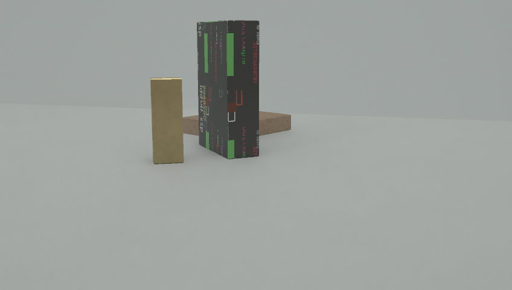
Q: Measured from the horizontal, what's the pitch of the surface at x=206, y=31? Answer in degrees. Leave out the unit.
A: 90
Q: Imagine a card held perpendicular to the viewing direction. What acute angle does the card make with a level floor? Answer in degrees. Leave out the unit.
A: 79
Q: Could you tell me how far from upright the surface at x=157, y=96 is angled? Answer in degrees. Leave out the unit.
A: 0
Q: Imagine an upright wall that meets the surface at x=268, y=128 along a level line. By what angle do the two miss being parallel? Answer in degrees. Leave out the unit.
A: 0
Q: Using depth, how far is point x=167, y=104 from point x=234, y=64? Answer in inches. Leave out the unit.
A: 2.6
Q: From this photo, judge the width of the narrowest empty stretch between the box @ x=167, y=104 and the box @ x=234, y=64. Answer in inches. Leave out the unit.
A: 1.4
